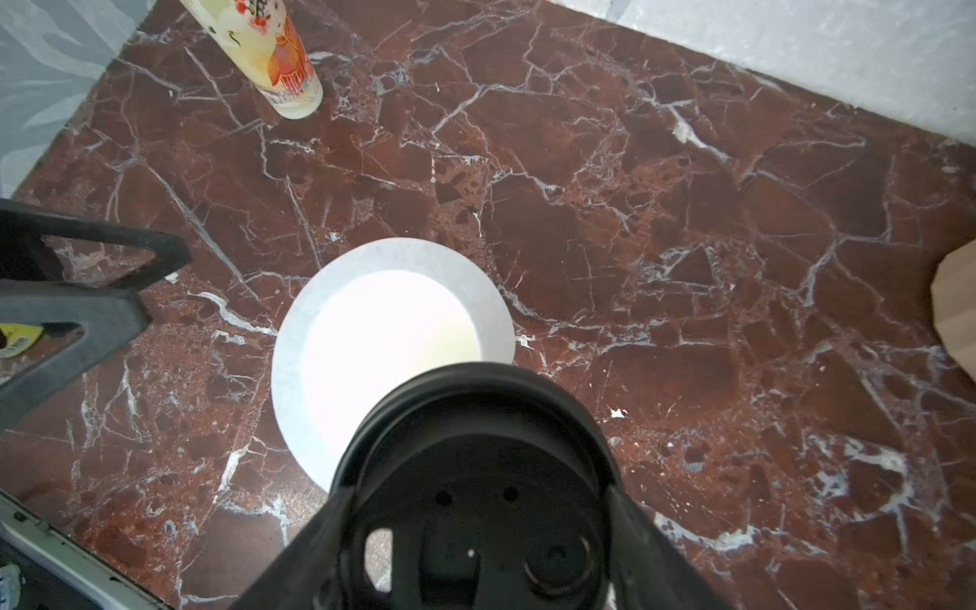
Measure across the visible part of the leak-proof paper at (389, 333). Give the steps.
True size ≈ 12.0 cm
Endpoints: (274, 414), (482, 270)
Apparent size = √((482 - 274)² + (414 - 270)²) = 253 px
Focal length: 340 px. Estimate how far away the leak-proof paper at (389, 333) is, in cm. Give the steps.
Depth = focal length × true size / apparent size = 340 × 12.0 / 253 = 16.1 cm
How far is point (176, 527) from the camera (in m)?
0.317
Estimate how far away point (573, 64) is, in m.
0.402
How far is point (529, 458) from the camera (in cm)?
8.4
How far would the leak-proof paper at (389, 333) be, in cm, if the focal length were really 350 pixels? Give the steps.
Depth = focal length × true size / apparent size = 350 × 12.0 / 253 = 16.6 cm
